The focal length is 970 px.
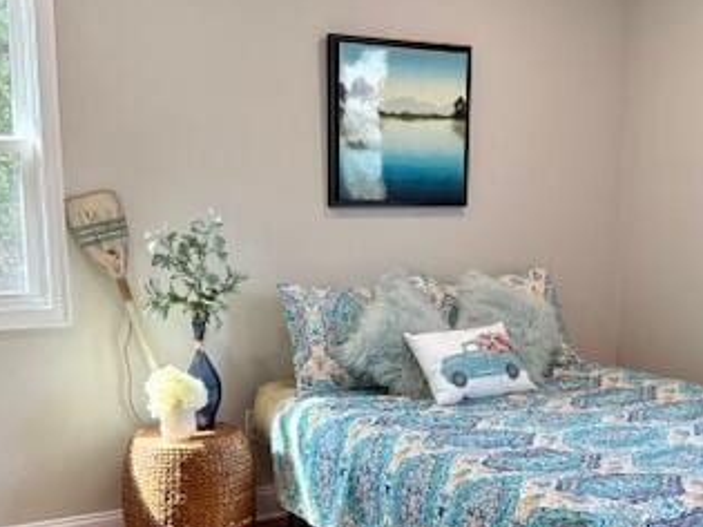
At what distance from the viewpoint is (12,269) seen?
3.58 metres

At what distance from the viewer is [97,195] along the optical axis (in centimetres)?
359

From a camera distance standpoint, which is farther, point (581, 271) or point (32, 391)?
point (581, 271)

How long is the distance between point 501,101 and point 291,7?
3.41 feet

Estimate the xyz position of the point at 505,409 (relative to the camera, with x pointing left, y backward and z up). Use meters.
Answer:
(-0.53, -3.28, -0.50)

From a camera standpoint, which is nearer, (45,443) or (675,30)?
(45,443)

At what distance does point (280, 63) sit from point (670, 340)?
6.98ft

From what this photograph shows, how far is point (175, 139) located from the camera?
374 centimetres

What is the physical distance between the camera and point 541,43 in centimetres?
441

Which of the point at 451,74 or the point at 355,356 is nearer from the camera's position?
the point at 355,356

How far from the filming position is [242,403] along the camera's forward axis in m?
3.90

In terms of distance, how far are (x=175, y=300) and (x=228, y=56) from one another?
38.3 inches

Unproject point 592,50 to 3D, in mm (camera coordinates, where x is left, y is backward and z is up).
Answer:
(-1124, -4537, 987)

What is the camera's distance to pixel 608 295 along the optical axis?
15.3ft

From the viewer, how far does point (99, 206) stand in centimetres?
359

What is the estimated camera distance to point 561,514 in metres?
2.22

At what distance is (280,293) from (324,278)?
279mm

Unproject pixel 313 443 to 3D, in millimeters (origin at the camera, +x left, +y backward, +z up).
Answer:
(128, -3274, -612)

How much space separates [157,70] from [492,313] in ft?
5.09

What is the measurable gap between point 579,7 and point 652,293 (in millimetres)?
1355

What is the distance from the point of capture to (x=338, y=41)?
3.94m
